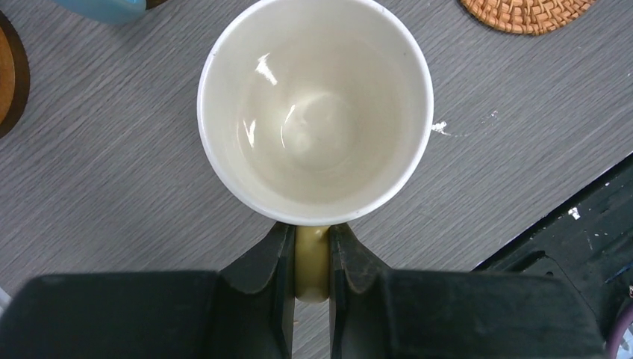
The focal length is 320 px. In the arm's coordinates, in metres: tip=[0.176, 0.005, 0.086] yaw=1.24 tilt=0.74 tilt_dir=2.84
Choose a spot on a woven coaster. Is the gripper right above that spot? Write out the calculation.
Woven coaster: pixel (517, 16)
Spot straight below the gripper: (311, 220)
Gap right in the image ≈ 0.128 m
Gap up in the image ≈ 0.115 m
Image right, in the arm's axes = (cos(yaw), sin(yaw)) = (cos(1.24), sin(1.24)) = (0.325, 0.946)
Image up, in the arm's axes = (-sin(yaw), cos(yaw)) = (-0.946, 0.325)
Move = gap right × image right + gap up × image up = 0.128 × (0.325, 0.946) + 0.115 × (-0.946, 0.325) = (-0.067, 0.158) m
Target = tip + move = (0.176, 0.005) + (-0.067, 0.158) = (0.109, 0.163) m
Distance to move = √((-0.067)² + 0.158²) = 0.172 m
Lined up (within 0.02 m)? 0.172 ≥ 0.02, so no
